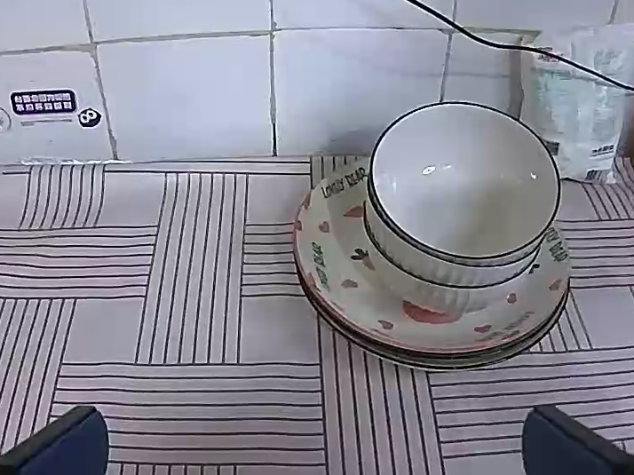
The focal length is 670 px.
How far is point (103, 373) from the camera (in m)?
0.434
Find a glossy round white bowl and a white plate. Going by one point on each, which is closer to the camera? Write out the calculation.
Glossy round white bowl: pixel (465, 184), depth ≈ 42.3 cm
White plate: pixel (336, 257), depth ≈ 47.4 cm
Comparison: 42.3 < 47.4
Closer to the camera: glossy round white bowl
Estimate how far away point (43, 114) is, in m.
0.548
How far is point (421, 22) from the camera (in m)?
0.509
